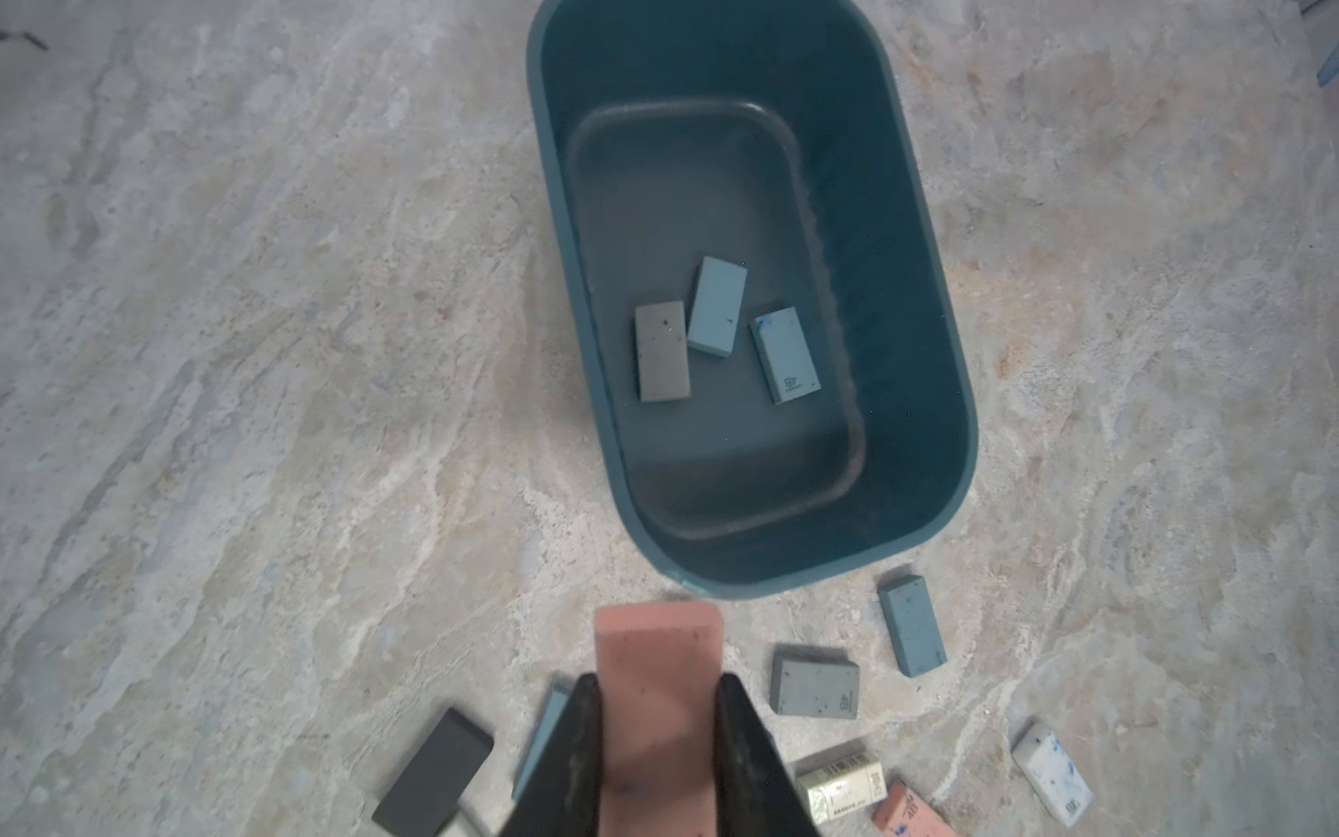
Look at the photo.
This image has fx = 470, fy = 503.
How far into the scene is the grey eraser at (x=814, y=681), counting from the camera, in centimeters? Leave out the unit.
23.4
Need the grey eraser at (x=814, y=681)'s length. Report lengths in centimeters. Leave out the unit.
4.6
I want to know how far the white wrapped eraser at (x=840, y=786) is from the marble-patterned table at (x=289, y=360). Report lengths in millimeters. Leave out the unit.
317
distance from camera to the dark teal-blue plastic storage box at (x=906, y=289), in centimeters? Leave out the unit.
22.1
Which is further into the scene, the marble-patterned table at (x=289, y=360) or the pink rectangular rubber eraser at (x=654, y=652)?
marble-patterned table
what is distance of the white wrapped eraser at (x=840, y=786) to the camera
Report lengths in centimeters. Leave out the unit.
22.9
